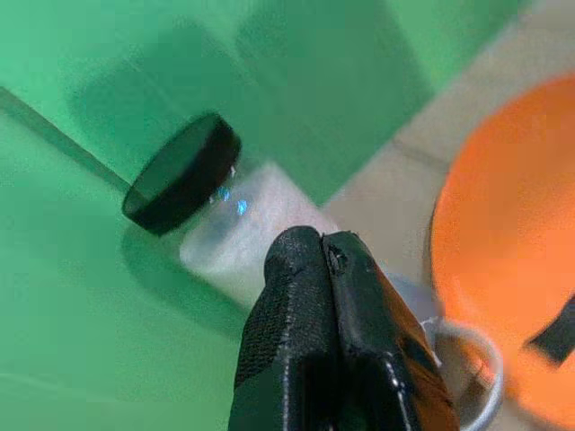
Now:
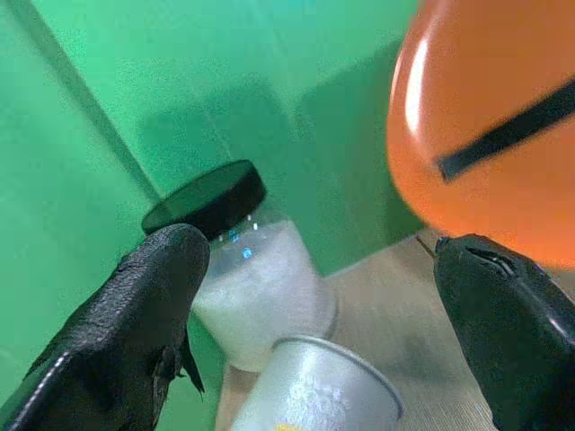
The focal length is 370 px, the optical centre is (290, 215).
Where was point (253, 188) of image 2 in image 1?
[228, 139]
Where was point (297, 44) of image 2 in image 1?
out of view
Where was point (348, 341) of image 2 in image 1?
hidden
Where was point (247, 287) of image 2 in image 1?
[256, 238]
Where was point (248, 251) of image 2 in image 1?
[243, 204]
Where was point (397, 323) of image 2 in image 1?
[406, 225]
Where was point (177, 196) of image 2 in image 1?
[149, 171]
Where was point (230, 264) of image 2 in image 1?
[228, 223]
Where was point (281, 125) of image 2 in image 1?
[229, 65]
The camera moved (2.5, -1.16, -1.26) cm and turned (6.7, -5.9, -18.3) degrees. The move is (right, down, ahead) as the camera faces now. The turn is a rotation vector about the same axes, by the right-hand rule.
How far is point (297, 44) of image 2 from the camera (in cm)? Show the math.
Match in image 1: out of view, so can't triangulate
Depth by eye ≈ 31.1 cm
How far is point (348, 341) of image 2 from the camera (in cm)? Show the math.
Match in image 1: hidden, so can't triangulate
Depth by eye ≈ 31.0 cm
